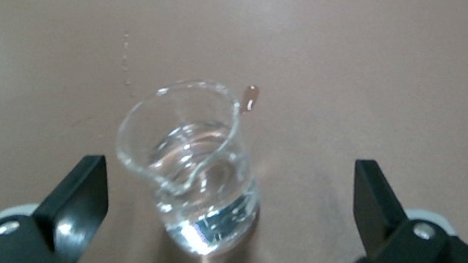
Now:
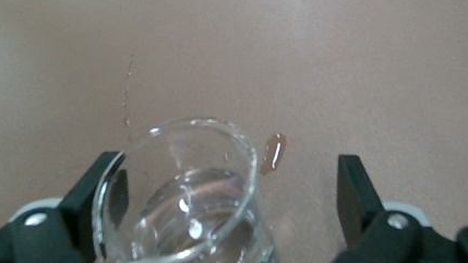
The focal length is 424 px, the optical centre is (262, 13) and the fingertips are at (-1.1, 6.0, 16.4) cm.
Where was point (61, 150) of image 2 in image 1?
[73, 107]
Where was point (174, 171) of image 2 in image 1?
[175, 123]
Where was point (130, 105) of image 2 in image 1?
[129, 70]
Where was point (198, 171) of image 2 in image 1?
[194, 124]
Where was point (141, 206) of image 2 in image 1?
[151, 151]
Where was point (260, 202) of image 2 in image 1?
[240, 136]
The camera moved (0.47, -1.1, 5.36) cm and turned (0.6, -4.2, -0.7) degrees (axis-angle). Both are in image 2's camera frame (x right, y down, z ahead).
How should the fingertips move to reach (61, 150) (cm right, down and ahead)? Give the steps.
In image 1: (73, 107)
Lens distortion: small
With the camera's turn undone = (73, 107) rotated by (-0.6, 4.2, 0.7) degrees = (108, 107)
Parallax in x = 108 - 61 = 47 px
Pixels from centre = 108 - 262 = -154 px
Depth = (focal length * move right - pixels from centre * move ahead) / parallax = (424 * 0.47 - (-154) * 5.36) / 47 = (199.28 - (-825.44)) / 47 = 1024.72 / 47 = 21.8 cm
Right of the camera = (x - centre x) * depth / focal length = (61 - 262) * 21.8 / 424 = -10.3 cm
Down from the camera = (y - centre y) * depth / focal length = (150 - 13) * 21.8 / 424 = 7.0 cm
From the fingertips = (right, down, depth) - fingertips = (-10.3, 7.0, 21.8) - (-1.1, 6.0, 16.4) = (-9.2, 1.0, 5.4) cm
Between the fingers? no
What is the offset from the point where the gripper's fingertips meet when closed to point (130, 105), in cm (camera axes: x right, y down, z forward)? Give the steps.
In image 1: (129, 70)
Lens distortion: small
With the camera's turn undone = (129, 70) rotated by (-0.6, 4.2, 0.7) degrees = (162, 72)
Parallax in y = 72 - 105 = -33 px
Pixels from centre = 72 - 13 = 59 px
Depth = (focal length * move down - pixels from centre * move ahead) / parallax = (424 * (-1.1) - 59 * 5.36) / (-33) = (-466.4 - 316.24) / (-33) = -782.64 / (-33) = 23.7 cm
Right of the camera = (x - centre x) * depth / focal length = (130 - 262) * 23.7 / 424 = -7.4 cm
Down from the camera = (y - centre y) * depth / focal length = (105 - 13) * 23.7 / 424 = 5.1 cm
From the fingertips = (right, down, depth) - fingertips = (-7.4, 5.1, 23.7) - (-1.1, 6.0, 16.4) = (-6.3, -0.9, 7.3) cm
Between the fingers? no
